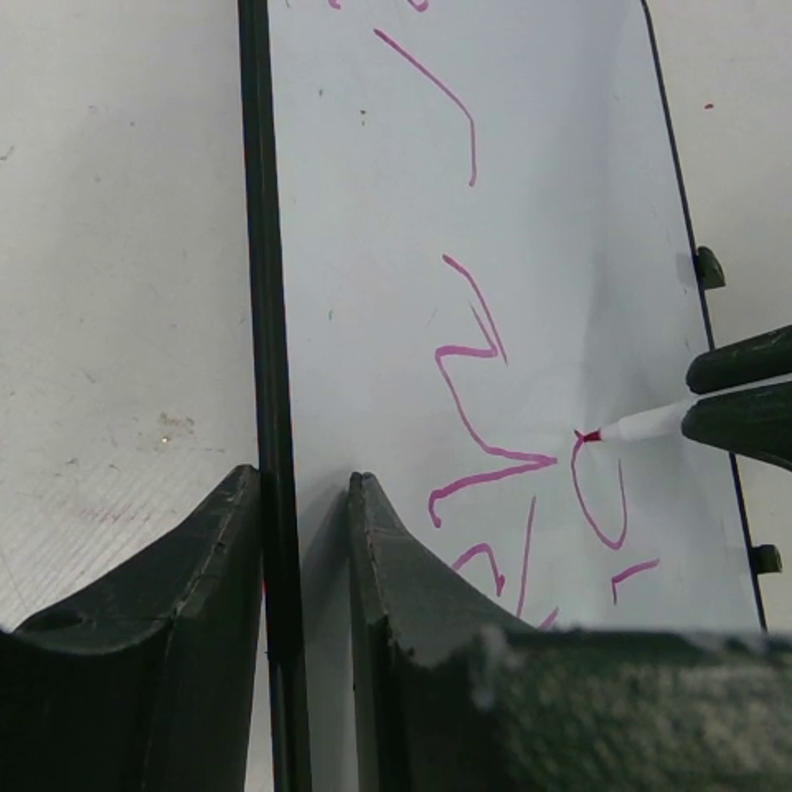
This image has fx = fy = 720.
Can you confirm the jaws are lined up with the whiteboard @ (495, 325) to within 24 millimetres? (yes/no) No.
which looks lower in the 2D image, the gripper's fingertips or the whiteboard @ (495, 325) The gripper's fingertips.
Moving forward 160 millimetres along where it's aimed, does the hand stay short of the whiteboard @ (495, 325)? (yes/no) No.
